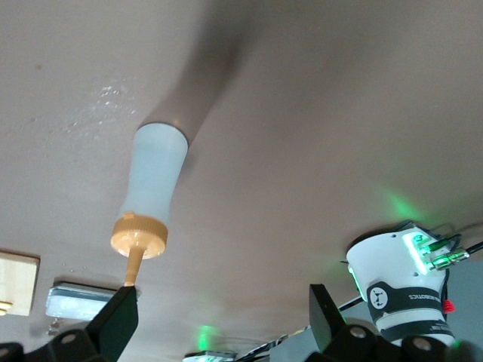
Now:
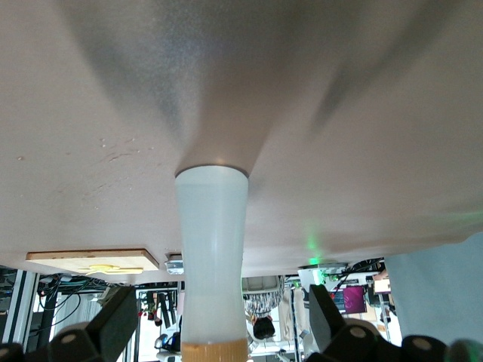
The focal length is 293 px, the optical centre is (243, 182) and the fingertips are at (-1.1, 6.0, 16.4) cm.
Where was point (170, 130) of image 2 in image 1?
[158, 79]
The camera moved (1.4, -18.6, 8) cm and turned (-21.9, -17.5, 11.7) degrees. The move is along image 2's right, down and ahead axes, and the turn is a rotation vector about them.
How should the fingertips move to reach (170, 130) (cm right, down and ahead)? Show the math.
In image 1: (158, 79)
Lens distortion: small
With the camera's turn undone = (158, 79) rotated by (21.9, 17.5, -11.7) degrees = (207, -47)
Parallax in y = -47 − 130 = -177 px
Pixels from centre = -47 − 182 = -229 px
Depth = (focal length × move down − pixels from centre × move ahead) ÷ parallax = (293 × (-18.6) − (-229) × 8) ÷ (-177) = (-5449.8 − (-1832)) ÷ (-177) = -3617.8 ÷ (-177) = 20.4 cm
Right of the camera = (x − centre x) × depth ÷ focal length = (170 − 243) × 20.4 ÷ 293 = -5.1 cm
Down from the camera = (y − centre y) × depth ÷ focal length = (130 − 182) × 20.4 ÷ 293 = -3.6 cm
Offset = (right, down, depth) − fingertips = (-5.1, -3.6, 20.4) − (-1.1, 6.0, 16.4) = (-4.0, -9.6, 4.0) cm
Would the fingertips close on that exact spot? no
